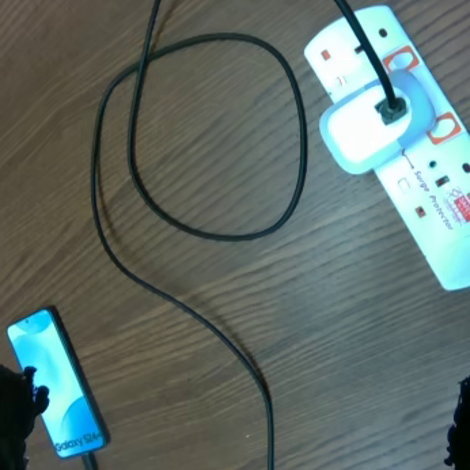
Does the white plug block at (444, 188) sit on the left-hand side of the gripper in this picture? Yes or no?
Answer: No.
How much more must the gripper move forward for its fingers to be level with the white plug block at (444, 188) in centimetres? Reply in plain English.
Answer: Along where the gripper points, the separation between its tips and the white plug block at (444, 188) is 21.0cm.
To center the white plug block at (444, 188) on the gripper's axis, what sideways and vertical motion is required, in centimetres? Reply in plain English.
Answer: The in-plane displacement from the gripper axis to the white plug block at (444, 188) amounts to 13.0cm to the right and 2.5cm down.
